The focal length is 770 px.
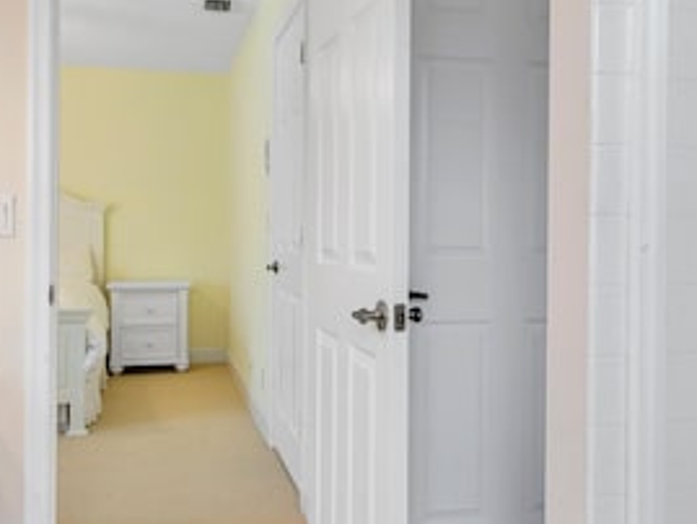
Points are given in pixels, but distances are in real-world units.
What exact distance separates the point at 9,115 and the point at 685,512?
1.88 metres

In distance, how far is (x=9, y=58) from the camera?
209 cm

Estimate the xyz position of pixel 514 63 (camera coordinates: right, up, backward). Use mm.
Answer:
(522, 625, -2383)

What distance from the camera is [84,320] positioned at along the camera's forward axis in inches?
159

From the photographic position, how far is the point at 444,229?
2370 millimetres

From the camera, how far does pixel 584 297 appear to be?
1.18m

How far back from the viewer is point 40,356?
83.9 inches

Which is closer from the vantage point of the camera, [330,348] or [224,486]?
[330,348]

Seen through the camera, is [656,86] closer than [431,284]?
Yes

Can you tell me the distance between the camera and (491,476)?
96.5 inches

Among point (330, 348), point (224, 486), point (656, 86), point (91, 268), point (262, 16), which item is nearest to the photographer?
point (656, 86)

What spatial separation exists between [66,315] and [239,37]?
7.24 ft

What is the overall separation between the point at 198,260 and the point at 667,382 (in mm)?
5291

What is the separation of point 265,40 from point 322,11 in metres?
2.08

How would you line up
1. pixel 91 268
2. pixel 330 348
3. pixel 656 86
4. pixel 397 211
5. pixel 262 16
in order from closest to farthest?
pixel 656 86, pixel 397 211, pixel 330 348, pixel 262 16, pixel 91 268

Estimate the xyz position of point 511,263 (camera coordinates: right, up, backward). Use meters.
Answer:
(0.51, 0.00, -2.41)

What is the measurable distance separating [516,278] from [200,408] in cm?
280

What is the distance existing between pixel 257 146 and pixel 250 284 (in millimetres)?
905

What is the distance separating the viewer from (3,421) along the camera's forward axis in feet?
7.00

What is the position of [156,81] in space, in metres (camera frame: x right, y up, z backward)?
(-1.53, 1.44, -6.08)

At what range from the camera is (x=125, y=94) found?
6.03 m

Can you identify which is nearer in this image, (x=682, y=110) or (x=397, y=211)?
(x=682, y=110)

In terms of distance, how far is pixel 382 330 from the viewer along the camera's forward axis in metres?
1.63
